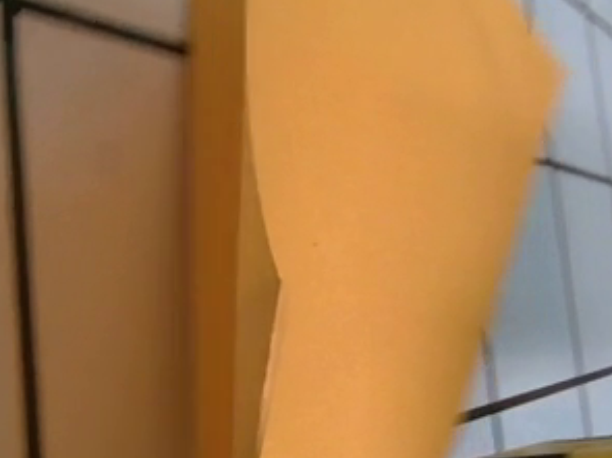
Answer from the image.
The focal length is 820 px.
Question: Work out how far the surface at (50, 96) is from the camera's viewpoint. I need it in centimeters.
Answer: Around 15.5 cm

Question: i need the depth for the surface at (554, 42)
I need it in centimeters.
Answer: Around 42.9 cm

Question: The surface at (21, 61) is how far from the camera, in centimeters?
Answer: Around 15.0 cm

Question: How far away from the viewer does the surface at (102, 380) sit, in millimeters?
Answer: Around 155 mm

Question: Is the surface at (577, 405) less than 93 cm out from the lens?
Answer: Yes

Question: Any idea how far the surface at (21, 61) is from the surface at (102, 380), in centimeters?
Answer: Around 6.3 cm

